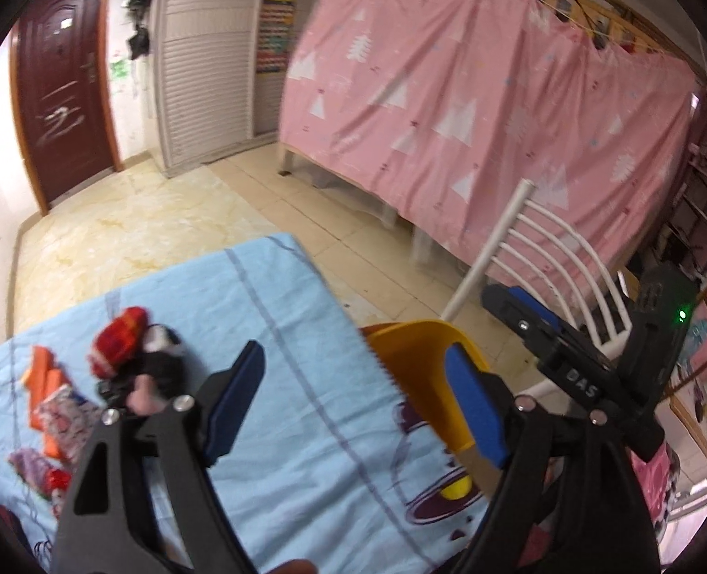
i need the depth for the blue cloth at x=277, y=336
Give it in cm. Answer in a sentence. The blue cloth at x=277, y=336 is at a depth of 26.4 centimeters.
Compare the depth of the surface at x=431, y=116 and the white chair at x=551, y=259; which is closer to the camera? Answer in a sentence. Between the surface at x=431, y=116 and the white chair at x=551, y=259, the one that comes first in depth is the white chair at x=551, y=259.
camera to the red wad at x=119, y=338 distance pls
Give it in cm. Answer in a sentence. The camera is separated from the red wad at x=119, y=338 by 18.2 centimeters.
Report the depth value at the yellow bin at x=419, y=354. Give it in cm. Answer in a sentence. The distance between the lens and the yellow bin at x=419, y=354 is 50.4 centimeters.
